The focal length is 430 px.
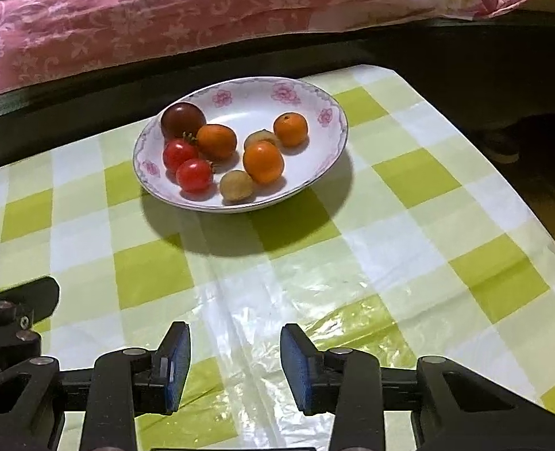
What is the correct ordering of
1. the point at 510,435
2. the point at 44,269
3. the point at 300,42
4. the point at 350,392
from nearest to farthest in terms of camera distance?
the point at 510,435 → the point at 350,392 → the point at 44,269 → the point at 300,42

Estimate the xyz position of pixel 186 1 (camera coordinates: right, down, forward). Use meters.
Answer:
(-0.089, -0.231, 0.388)

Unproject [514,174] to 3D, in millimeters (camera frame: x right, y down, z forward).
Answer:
(487, -104, 772)

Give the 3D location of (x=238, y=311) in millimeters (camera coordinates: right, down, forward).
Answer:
(-26, 57, 277)

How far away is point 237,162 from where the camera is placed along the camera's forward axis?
372 millimetres

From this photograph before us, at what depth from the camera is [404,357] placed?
240mm

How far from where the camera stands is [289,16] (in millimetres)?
420

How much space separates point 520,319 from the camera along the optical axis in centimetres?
24.2

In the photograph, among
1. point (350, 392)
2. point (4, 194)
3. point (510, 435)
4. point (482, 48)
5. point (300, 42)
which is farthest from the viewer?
point (482, 48)

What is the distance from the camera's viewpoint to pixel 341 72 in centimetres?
45.6

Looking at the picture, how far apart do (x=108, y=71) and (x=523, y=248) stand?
1.422ft

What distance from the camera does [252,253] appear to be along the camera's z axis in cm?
31.0

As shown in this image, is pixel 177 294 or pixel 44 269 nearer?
pixel 177 294

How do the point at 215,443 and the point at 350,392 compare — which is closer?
the point at 350,392

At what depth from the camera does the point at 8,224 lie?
0.353m

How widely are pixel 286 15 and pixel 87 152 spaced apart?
0.258 meters

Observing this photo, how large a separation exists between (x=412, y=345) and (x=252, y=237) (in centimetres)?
14.2

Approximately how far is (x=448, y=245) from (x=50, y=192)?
0.364 metres

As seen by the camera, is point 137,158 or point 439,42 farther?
point 439,42

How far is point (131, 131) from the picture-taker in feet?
1.387

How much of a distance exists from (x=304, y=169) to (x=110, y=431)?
0.305m

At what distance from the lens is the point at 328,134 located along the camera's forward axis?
1.186ft

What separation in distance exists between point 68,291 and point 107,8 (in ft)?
0.932
